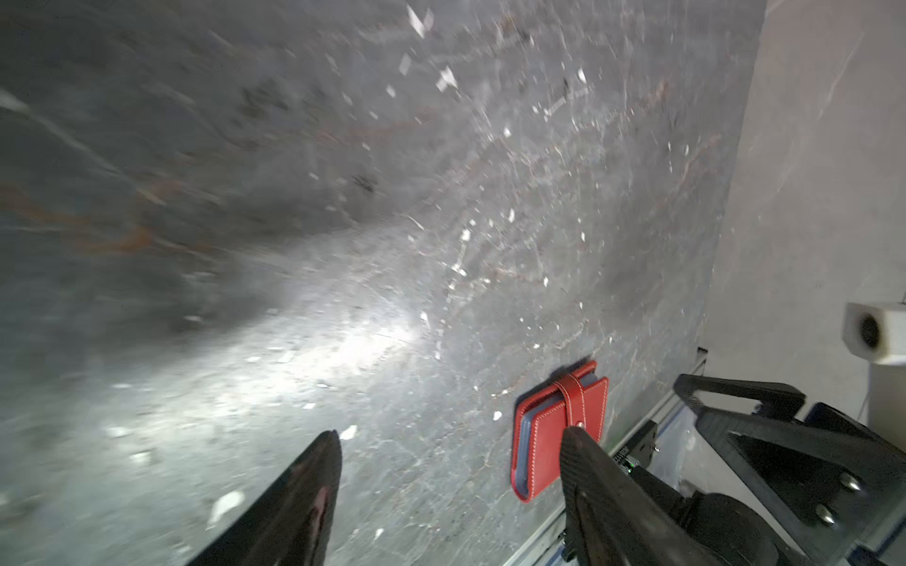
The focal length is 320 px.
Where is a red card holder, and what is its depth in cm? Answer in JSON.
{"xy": [577, 409], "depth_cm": 26.3}
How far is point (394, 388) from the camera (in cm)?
17.0
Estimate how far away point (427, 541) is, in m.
0.21
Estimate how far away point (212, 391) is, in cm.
12.0
